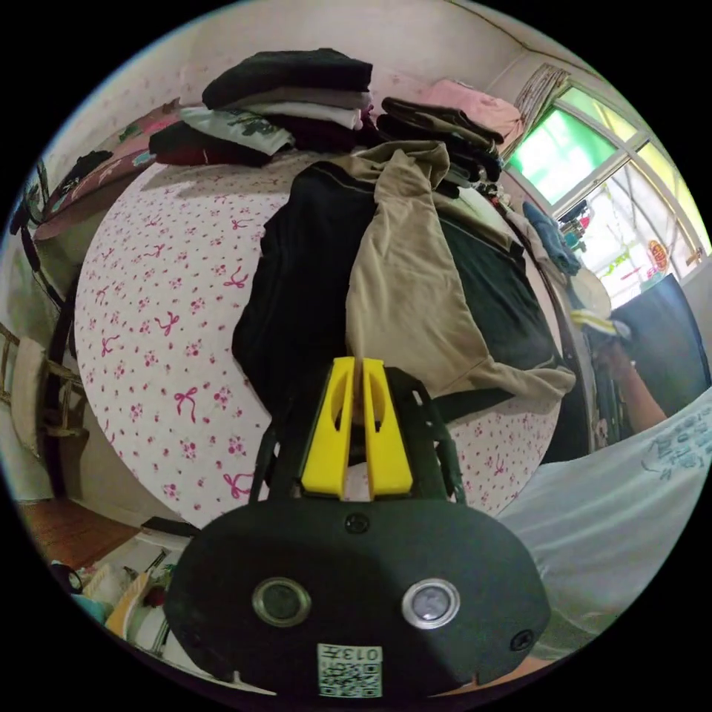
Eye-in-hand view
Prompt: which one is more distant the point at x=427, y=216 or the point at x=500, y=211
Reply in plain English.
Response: It's the point at x=500, y=211.

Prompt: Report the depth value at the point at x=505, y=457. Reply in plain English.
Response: Estimated at 10.7 inches.

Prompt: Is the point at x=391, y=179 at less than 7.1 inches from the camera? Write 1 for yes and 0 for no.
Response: 0

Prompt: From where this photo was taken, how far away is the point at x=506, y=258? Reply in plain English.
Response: Depth: 18.9 inches.

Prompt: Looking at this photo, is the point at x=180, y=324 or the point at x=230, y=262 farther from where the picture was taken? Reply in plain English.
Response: That's the point at x=230, y=262.

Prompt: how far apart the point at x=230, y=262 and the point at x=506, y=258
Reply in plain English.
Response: About 26.6 inches.

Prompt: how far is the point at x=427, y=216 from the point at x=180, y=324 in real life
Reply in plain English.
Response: Looks like 17.5 inches.

